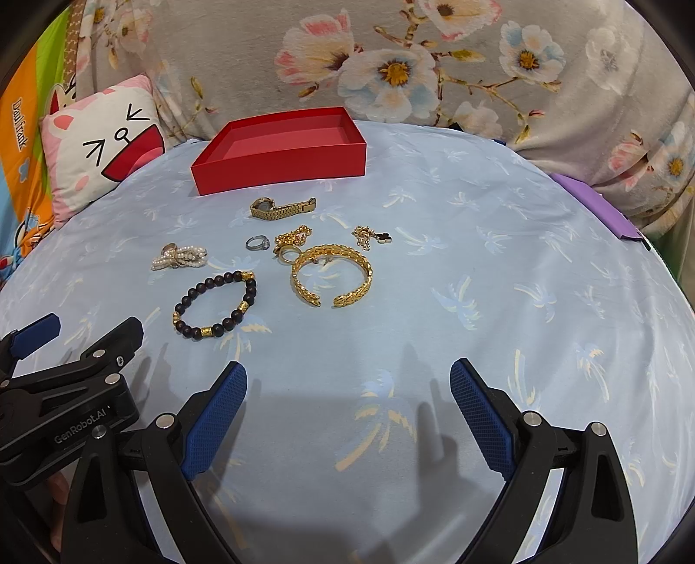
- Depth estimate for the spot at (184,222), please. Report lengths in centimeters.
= 27.0
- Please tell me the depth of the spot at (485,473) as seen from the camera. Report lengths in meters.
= 0.101
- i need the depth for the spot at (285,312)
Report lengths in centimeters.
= 17.8
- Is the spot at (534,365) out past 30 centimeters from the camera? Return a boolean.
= False
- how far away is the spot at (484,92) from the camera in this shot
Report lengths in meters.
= 0.419
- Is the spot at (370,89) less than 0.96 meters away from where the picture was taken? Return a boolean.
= True
